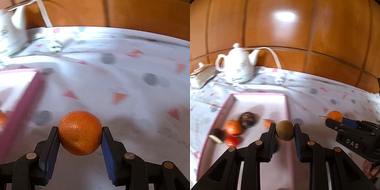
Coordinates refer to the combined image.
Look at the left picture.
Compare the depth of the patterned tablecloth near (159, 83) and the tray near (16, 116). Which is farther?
The patterned tablecloth, by depth.
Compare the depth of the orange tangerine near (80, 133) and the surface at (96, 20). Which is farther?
The surface at (96, 20), by depth.
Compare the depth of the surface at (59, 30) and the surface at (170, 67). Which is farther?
The surface at (59, 30), by depth.
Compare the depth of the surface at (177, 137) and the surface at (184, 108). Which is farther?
The surface at (184, 108), by depth.
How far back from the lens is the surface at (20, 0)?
Maybe 14.8 inches.
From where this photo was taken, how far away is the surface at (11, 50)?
Maybe 14.3 inches.
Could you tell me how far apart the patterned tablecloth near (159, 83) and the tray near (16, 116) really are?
The distance is about 10.3 inches.
